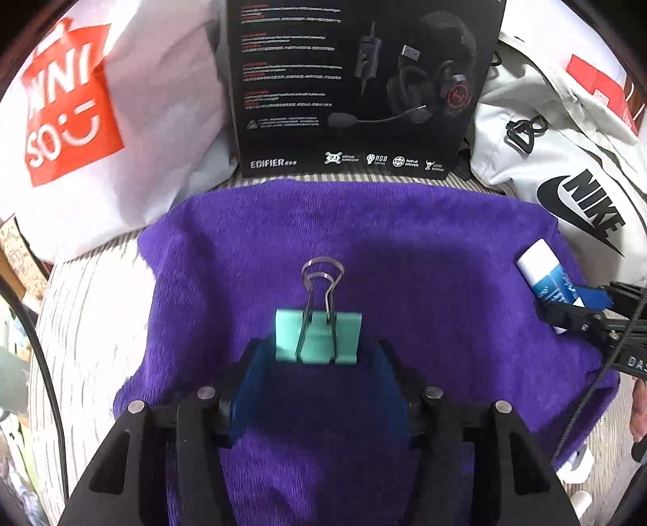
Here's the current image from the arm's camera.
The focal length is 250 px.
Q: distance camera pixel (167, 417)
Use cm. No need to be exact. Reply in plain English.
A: The range from the camera to pixel (167, 417) is 6 cm.
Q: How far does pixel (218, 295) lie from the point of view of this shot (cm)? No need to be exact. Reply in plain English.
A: The range from the camera to pixel (218, 295) is 13 cm.
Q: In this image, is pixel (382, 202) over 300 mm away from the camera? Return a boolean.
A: false
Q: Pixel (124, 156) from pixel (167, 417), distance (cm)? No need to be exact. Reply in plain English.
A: Measured point to point, pixel (124, 156) and pixel (167, 417) are 14 cm apart.
